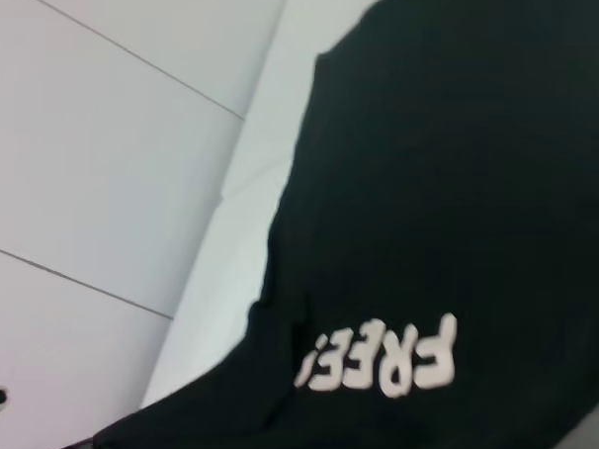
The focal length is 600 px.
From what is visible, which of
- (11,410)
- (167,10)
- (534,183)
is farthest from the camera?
(167,10)

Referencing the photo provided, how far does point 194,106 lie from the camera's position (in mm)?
1086

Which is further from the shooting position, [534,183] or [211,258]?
[211,258]

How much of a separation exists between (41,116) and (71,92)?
0.063m

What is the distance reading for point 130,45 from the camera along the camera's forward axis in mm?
1039

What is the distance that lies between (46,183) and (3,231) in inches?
3.85

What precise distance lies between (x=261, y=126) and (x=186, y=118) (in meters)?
0.165

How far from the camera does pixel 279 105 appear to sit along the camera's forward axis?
0.950 metres

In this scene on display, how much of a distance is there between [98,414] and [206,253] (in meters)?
0.298

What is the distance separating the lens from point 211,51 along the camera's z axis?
43.82 inches

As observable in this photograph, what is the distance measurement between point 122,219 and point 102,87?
222 mm

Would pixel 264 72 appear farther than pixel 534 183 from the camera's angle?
Yes

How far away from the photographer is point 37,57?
962mm

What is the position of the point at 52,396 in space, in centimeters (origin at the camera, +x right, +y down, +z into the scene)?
(-37.3, 26.0, 91.7)

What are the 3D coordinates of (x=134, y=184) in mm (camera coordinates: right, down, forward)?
(-279, -68, 1020)

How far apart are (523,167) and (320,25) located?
24.29 inches

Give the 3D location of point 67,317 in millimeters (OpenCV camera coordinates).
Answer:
(-362, 146, 946)

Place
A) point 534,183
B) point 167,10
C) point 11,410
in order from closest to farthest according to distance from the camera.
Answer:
point 534,183, point 11,410, point 167,10

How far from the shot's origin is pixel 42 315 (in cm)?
92.8

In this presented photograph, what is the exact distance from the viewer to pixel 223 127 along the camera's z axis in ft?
3.648

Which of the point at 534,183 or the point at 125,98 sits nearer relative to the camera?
the point at 534,183

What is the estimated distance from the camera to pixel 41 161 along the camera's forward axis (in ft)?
3.116

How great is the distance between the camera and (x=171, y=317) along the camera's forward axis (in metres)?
1.035
